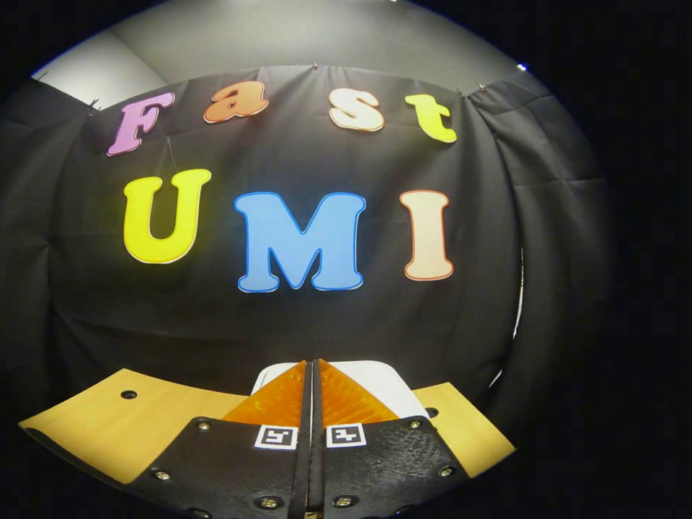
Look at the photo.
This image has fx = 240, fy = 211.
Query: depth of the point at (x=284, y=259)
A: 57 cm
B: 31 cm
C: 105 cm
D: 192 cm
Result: A
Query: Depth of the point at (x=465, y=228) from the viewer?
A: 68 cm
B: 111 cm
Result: A
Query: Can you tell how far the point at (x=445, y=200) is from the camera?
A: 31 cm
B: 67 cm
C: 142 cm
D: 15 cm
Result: B
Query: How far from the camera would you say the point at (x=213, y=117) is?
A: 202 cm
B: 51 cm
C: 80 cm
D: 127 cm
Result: B
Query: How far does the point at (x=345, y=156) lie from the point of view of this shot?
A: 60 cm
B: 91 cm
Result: A
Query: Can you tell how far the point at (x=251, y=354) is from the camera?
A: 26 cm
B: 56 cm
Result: B
